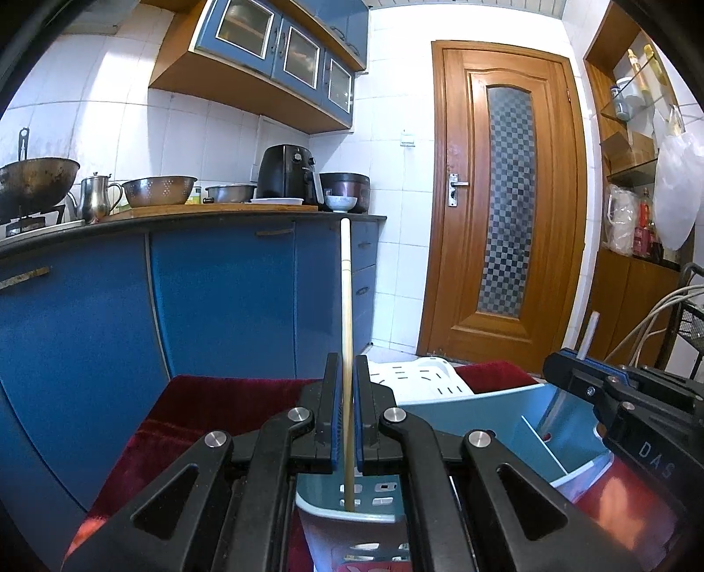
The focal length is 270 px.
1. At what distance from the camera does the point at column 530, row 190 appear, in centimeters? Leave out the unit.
111.2
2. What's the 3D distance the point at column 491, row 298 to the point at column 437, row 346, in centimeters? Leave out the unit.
42.9
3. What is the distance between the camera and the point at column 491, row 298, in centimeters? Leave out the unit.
133.9
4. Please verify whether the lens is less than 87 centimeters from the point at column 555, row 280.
No
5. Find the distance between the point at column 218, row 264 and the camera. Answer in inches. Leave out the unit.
22.1
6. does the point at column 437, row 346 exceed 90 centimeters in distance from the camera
Yes
